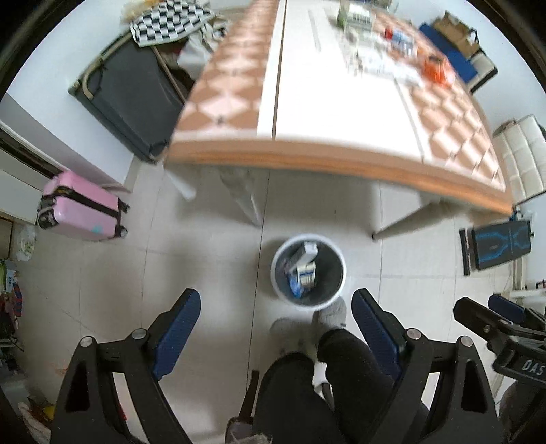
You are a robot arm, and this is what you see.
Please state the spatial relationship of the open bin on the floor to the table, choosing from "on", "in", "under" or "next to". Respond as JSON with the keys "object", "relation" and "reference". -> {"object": "bin", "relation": "under", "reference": "table"}
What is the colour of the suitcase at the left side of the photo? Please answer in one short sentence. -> The suitcase is pink.
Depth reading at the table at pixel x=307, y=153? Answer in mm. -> about 233 millimetres
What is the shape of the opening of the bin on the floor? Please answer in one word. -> Round
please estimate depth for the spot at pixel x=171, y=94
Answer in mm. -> about 847 millimetres
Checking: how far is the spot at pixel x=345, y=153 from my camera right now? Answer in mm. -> about 233 millimetres
